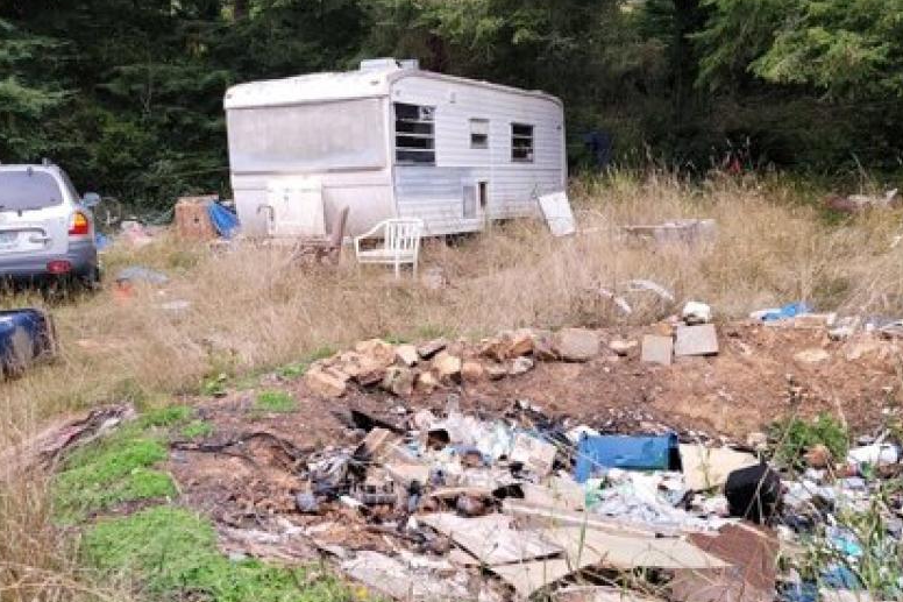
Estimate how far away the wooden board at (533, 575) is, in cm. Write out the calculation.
Opposite edges: (497, 578), (578, 566)
Physical size ≈ 26.5 cm
Size in the image = sqrt((578 - 497)^2 + (578 - 566)^2) = 82 px
Focal length ≈ 840 px
Distance = focal length * physical size / size in the image = 840 * 26.5 / 82 = 271.5 cm
